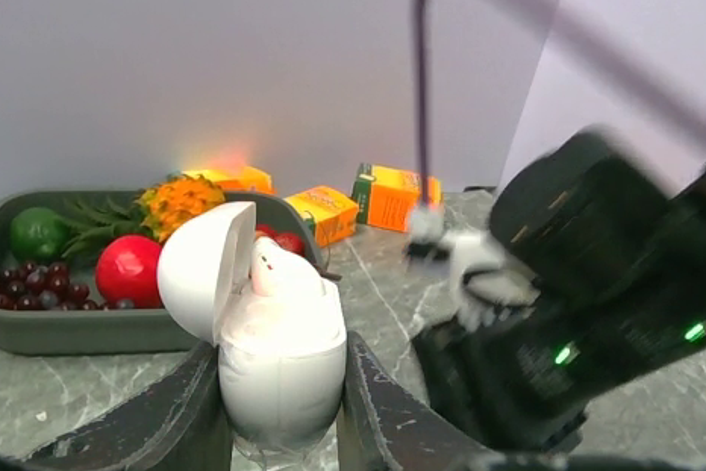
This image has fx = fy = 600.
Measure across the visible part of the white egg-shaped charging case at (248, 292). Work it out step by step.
Real span ≈ 4.7 cm
Endpoints: (204, 214), (326, 430)
Apparent span = √((326 - 204)² + (430 - 214)²) = 248 px
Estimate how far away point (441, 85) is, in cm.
91.9
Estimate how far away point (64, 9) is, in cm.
63.2
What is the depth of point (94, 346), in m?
0.56
